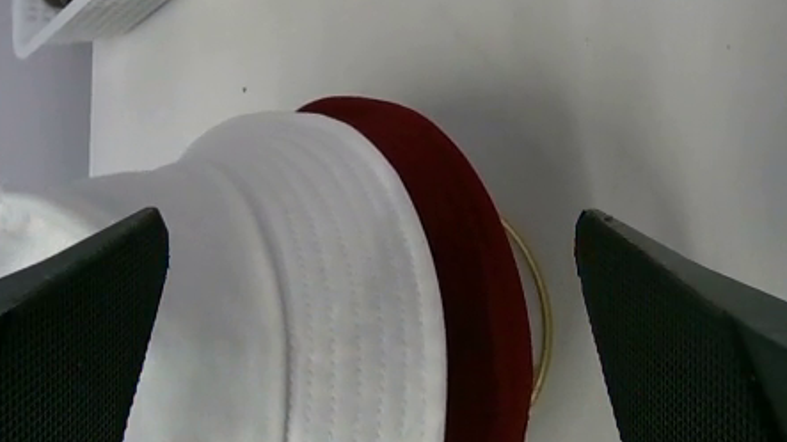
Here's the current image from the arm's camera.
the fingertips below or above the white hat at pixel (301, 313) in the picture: Above.
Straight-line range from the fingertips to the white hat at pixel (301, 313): 87 millimetres.
